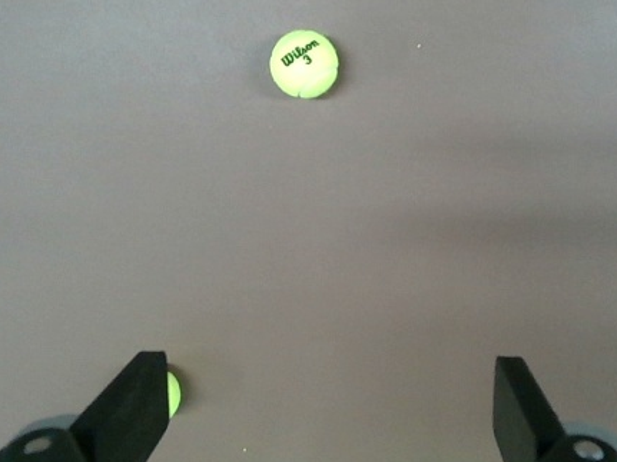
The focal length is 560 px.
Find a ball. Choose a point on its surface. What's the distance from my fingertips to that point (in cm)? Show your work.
Where the fingertips would meet: pixel (331, 387), depth: about 16.4 cm
Ball: pixel (302, 60), depth: about 53.8 cm
Forward = object depth - fingertip depth = 53.8 - 16.4 = 37.4 cm
Right of the fingertips: about -5.1 cm
Down from the fingertips: about -17.6 cm
Straight-line distance = sqrt(forward^2 + right^2 + down^2) = sqrt(37.4^2 + (-5.1)^2 + (-17.6)^2) = 41.6 cm
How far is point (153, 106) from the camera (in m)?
0.606
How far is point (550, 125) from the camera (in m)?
0.615
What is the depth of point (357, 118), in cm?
61.1
